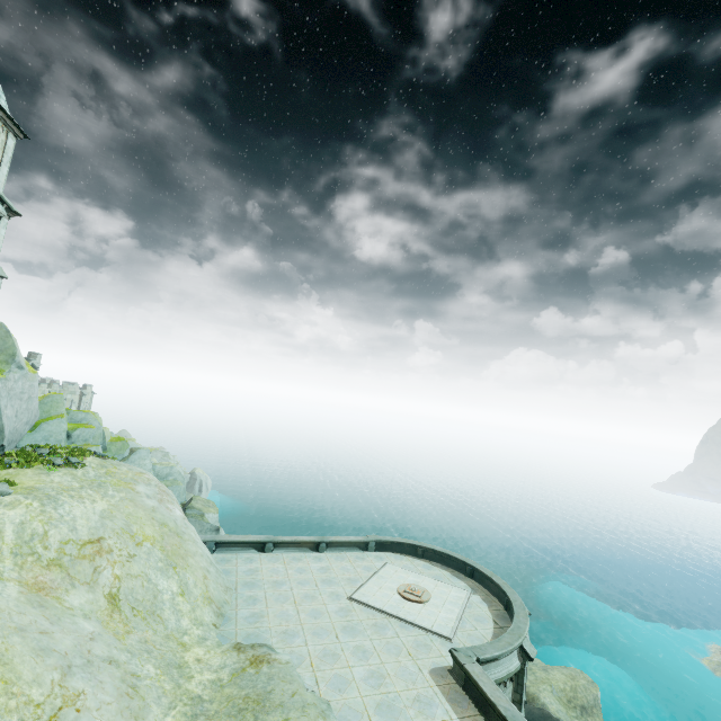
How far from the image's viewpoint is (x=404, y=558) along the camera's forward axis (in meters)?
26.1

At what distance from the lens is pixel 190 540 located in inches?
760

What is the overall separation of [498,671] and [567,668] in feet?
56.8

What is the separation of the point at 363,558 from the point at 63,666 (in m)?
18.2

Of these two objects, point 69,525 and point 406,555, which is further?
point 406,555

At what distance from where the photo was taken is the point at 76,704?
31.4 feet

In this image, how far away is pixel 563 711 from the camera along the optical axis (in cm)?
2328

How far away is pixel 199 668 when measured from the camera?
13.3m

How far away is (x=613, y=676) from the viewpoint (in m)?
32.3

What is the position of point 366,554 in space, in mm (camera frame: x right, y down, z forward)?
(445, 13948, 25875)

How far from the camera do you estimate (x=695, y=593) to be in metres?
68.5

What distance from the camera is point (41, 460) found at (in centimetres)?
1784

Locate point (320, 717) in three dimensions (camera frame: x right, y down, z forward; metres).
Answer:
(-1.33, 11.90, 12.03)

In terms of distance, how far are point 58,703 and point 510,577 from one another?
67.1 meters

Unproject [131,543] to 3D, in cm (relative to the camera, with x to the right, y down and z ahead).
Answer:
(-1018, 812, 1600)

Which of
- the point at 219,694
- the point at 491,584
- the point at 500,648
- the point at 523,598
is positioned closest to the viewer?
the point at 219,694

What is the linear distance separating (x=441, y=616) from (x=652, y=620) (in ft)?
201

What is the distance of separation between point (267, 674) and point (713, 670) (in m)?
46.5

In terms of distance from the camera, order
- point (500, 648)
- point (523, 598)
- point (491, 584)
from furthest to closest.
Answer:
point (523, 598) > point (491, 584) > point (500, 648)

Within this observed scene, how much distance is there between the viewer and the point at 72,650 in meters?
10.7

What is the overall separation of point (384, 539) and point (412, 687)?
12.7m

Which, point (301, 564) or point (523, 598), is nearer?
point (301, 564)

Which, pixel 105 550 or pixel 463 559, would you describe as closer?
pixel 105 550
